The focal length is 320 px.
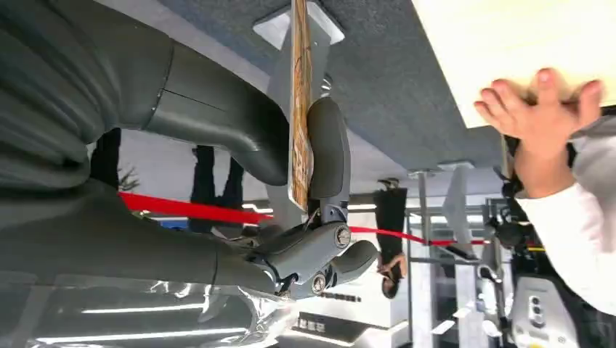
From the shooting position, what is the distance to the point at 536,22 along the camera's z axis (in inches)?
11.52

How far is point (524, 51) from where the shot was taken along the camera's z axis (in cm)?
33.7

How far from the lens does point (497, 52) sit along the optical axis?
1.117 ft

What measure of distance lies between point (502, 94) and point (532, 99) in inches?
2.52

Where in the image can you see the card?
[299,101]

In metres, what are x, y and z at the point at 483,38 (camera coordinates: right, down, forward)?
(0.178, -0.141, 0.317)

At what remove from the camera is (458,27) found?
30.2 centimetres

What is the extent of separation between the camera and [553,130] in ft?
1.489

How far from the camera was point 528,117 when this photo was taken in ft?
1.453

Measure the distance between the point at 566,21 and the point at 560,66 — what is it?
89mm

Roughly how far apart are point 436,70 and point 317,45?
791mm

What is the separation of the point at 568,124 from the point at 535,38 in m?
0.198

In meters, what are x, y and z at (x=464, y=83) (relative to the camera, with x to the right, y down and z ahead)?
(0.204, -0.122, 0.409)

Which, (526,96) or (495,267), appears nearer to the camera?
(526,96)

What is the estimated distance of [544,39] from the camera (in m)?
0.317

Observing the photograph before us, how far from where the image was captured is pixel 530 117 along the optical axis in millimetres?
442
